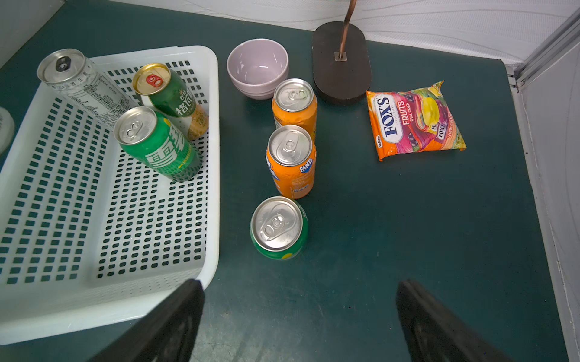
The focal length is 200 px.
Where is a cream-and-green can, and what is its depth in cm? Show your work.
Pixel: (278, 224)
Edges: (250, 227), (308, 227)
Apparent size = 308 - 250 = 58 px
Physical size: about 6.4 cm
Distance from the camera = focal length * physical size / apparent size = 200 * 6.4 / 58 = 22.1 cm
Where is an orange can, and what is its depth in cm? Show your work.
Pixel: (291, 152)
Edges: (266, 161), (315, 161)
Apparent size = 315 - 266 = 49 px
Physical size: about 6.3 cm
Distance from the camera = focal length * physical size / apparent size = 200 * 6.3 / 49 = 25.7 cm
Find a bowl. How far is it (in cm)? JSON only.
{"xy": [258, 58], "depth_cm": 43.0}
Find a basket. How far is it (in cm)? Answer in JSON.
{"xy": [111, 233], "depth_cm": 32.9}
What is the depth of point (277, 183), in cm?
30.4
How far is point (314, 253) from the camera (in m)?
0.321
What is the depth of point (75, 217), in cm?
30.9
